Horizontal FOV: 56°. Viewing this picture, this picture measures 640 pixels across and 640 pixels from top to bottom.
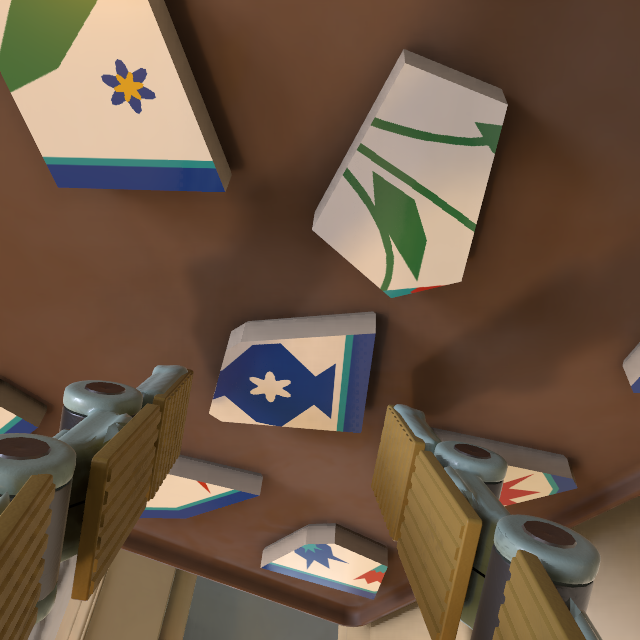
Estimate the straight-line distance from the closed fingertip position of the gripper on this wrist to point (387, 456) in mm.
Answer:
37

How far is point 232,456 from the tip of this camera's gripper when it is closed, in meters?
0.09

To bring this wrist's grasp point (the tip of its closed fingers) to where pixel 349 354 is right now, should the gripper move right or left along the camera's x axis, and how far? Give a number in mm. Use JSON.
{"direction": "right", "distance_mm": 22}

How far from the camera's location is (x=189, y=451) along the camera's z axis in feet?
0.92

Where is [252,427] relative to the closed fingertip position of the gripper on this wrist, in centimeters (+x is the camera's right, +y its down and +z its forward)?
(-1.8, 0.5, 7.0)

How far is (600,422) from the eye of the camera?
0.806 ft

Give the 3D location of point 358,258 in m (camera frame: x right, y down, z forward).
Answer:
(0.012, -0.019, 0.184)

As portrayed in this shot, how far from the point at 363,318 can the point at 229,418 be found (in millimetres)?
73

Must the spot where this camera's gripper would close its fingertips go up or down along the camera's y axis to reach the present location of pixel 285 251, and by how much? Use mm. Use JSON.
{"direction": "up", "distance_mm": 66}

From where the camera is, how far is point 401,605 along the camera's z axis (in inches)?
14.01

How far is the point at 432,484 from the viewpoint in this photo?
15.3 centimetres

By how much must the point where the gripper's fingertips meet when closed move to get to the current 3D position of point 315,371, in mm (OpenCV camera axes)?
(10, -24, 25)

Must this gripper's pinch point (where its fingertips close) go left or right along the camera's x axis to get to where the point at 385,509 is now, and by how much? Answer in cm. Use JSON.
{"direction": "right", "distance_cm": 3.3}

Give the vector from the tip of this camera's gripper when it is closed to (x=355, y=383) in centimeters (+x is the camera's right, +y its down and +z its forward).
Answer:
(2.5, -1.9, 2.8)

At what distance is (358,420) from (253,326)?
0.190ft

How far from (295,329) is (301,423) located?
0.05 metres

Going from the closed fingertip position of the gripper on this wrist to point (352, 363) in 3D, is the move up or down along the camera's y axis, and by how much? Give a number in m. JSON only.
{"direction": "up", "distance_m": 0.027}

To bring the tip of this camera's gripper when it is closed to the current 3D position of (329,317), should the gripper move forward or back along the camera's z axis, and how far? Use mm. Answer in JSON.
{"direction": "forward", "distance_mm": 19}

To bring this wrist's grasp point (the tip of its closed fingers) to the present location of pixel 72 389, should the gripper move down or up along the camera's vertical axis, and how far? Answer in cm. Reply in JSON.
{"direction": "up", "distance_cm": 2.4}

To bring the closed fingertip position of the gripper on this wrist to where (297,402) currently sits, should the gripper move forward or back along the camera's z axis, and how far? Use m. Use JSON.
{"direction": "forward", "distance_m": 0.037}
